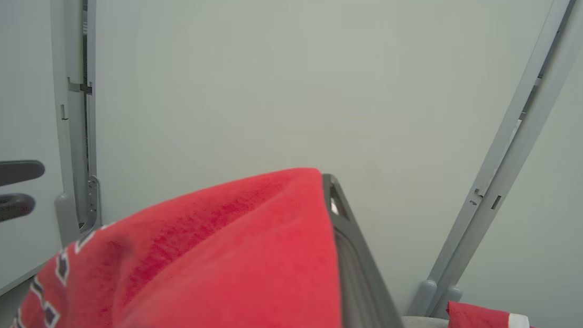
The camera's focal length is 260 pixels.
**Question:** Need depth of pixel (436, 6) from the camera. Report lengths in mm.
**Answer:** 464 millimetres.

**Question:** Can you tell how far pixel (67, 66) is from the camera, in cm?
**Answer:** Approximately 58.2 centimetres.

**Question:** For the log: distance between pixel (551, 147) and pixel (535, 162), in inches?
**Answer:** About 1.6 inches, straight-line.

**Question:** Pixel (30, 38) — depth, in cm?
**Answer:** About 48.7 centimetres.

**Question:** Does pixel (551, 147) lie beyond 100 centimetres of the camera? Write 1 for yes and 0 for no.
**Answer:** 0

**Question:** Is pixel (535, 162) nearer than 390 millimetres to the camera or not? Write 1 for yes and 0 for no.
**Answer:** 0

